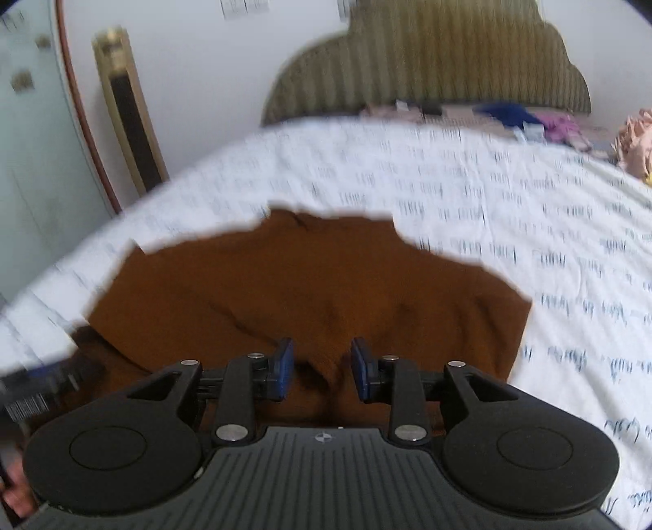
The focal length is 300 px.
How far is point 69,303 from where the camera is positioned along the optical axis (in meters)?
0.322

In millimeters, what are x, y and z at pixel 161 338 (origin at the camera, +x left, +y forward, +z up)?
(159, 258, -64)

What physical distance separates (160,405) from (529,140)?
1.037 m

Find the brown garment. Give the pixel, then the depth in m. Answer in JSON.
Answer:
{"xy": [326, 285], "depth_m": 0.298}

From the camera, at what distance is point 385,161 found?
50.5cm

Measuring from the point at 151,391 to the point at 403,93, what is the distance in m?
1.359

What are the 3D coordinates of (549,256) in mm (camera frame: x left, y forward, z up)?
(-264, 289, 19)

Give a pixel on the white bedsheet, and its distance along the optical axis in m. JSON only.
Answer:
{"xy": [530, 204], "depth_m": 0.373}

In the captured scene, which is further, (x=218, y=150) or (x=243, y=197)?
(x=218, y=150)

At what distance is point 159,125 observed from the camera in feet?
3.236

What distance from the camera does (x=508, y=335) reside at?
0.687ft

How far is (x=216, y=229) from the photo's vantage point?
1.324ft

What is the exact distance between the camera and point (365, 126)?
642 mm

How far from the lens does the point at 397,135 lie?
0.578 metres

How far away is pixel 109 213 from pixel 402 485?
1.457 m

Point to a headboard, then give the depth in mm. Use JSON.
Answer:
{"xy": [448, 61], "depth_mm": 1033}

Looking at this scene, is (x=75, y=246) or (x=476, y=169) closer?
(x=476, y=169)

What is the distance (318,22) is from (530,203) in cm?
107.1

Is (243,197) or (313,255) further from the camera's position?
(243,197)

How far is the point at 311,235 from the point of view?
0.363 metres
